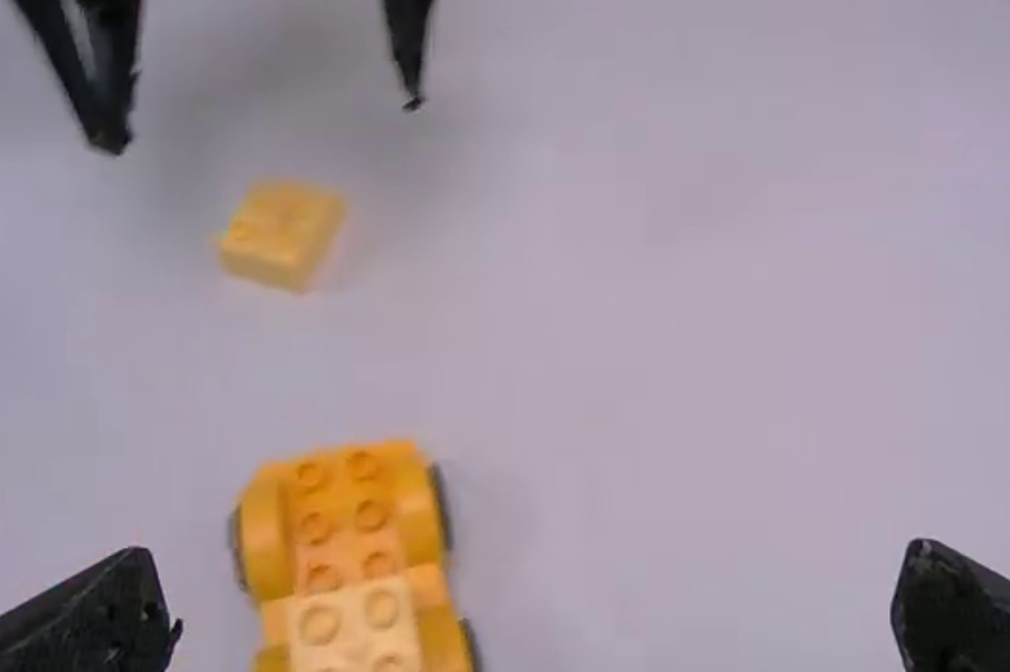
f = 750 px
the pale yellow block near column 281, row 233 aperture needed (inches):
1.4
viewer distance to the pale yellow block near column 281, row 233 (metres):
0.277
